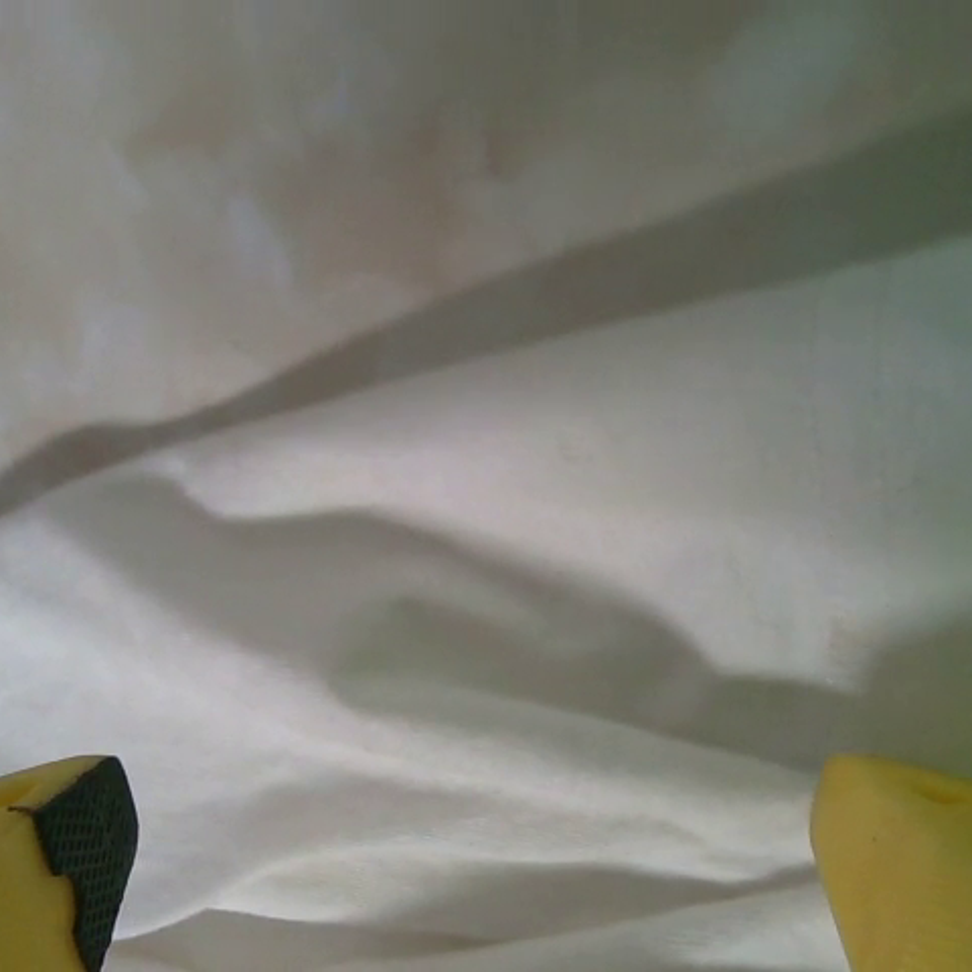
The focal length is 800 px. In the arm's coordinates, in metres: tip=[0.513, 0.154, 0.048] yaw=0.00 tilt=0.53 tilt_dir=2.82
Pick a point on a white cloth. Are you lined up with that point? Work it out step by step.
White cloth: pixel (474, 663)
Going straight down, the gripper lands at: (577, 673)
Error right in the image ≈ -0.017 m
Error up in the image ≈ -0.002 m
Image right, in the arm's axes = (cos(yaw), sin(yaw)) = (cos(0.00), sin(0.00)) = (1.000, 0.000)
Image up, in the arm's axes = (-sin(yaw), cos(yaw)) = (0.000, 1.000)
Move = error right × image right + error up × image up = -0.017 × (1.000, 0.000) + (-0.002) × (0.000, 1.000) = (-0.017, -0.002) m
Goal = tip + move = (0.513, 0.154) + (-0.017, -0.002) = (0.496, 0.152) m
Distance to move = √((-0.017)² + (-0.002)²) = 0.017 m
Lined up (within 0.02 m)? 0.017 < 0.02, so yes
